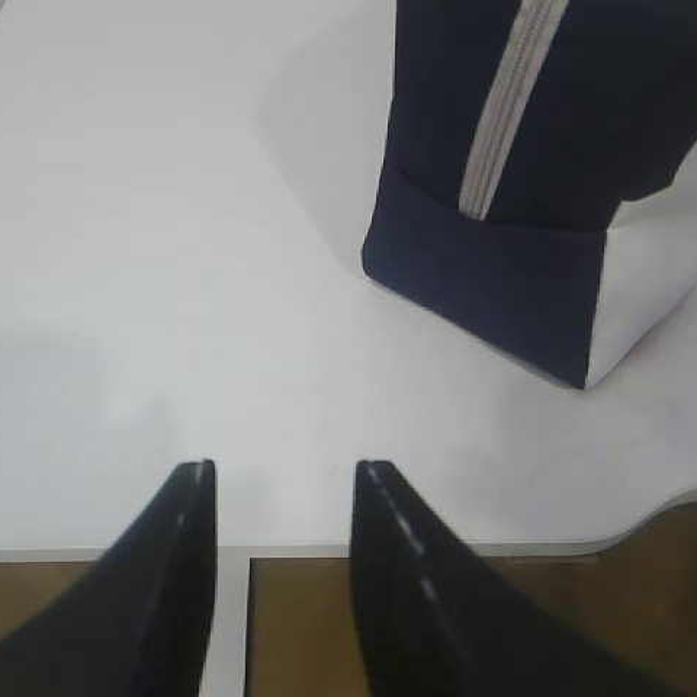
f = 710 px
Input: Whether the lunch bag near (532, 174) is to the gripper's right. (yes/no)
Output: Yes
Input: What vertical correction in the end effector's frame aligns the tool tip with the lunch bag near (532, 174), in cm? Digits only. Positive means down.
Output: -3.5
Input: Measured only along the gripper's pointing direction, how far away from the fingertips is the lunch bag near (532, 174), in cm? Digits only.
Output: 15.5
